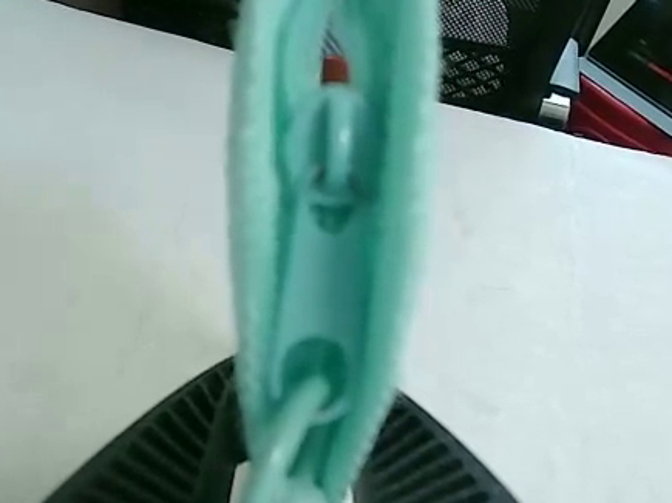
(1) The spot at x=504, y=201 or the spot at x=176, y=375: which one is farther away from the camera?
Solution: The spot at x=504, y=201.
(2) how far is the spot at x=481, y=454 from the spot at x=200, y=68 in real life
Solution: 29.6 cm.
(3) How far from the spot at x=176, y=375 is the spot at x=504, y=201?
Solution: 21.6 cm.
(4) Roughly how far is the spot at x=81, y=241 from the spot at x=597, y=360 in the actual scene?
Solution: 24.6 cm.
